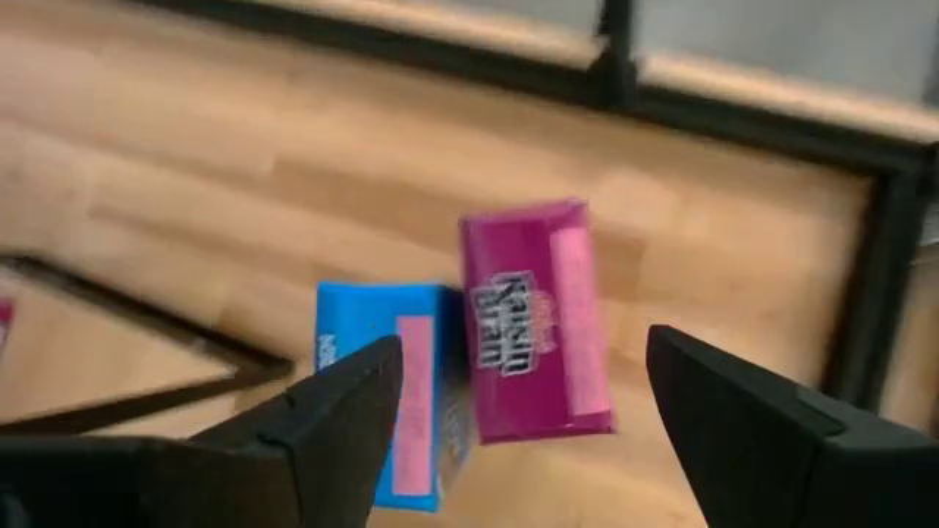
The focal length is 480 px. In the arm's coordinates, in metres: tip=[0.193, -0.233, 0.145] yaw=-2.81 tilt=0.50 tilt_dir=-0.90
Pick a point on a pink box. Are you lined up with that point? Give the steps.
Pink box: pixel (534, 319)
Spot straight below the gripper: (533, 341)
Gap right in the picture ≈ 0.001 m
Gap up in the picture ≈ 0.006 m
Picture right, in the arm's axes = (cos(yaw), sin(yaw)) = (cos(-2.81), sin(-2.81)) = (-0.946, -0.326)
Picture up, in the arm's axes = (-sin(yaw), cos(yaw)) = (0.326, -0.946)
Move = gap right × picture right + gap up × picture up = 0.001 × (-0.946, -0.326) + 0.006 × (0.326, -0.946) = (0.001, -0.006) m
Goal = tip + move = (0.193, -0.233) + (0.001, -0.006) = (0.194, -0.239) m
Distance to move = √(0.001² + (-0.006)²) = 0.006 m
Lined up (within 0.02 m)? 0.006 < 0.02, so yes
